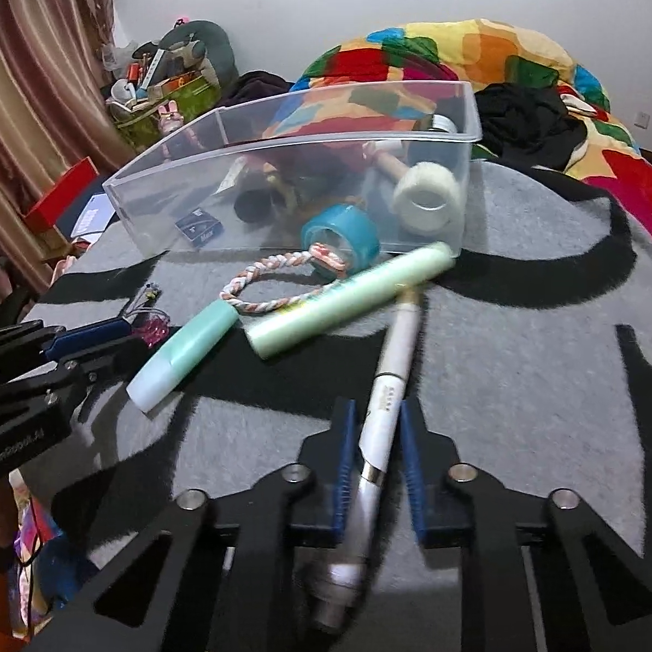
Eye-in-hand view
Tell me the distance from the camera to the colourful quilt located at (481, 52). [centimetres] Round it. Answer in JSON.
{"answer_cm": 58}
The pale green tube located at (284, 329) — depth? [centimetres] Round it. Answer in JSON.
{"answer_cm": 15}
